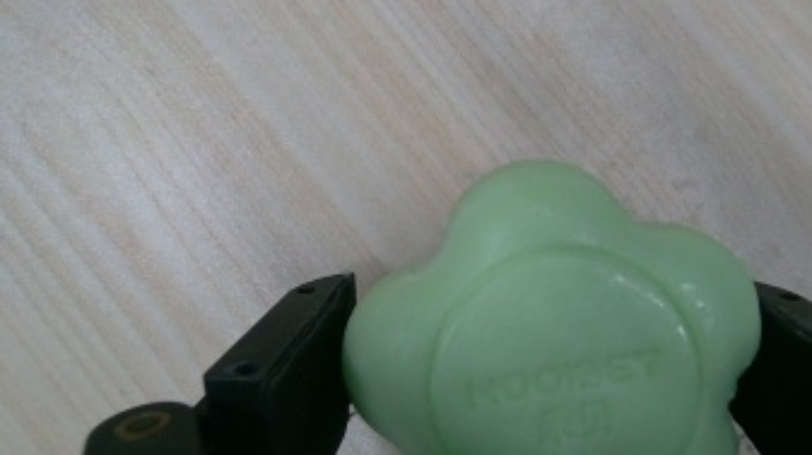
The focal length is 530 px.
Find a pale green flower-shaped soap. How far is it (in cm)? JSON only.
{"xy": [548, 350], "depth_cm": 7.3}
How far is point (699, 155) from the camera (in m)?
0.11
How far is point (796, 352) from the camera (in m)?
0.07
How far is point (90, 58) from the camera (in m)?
0.11
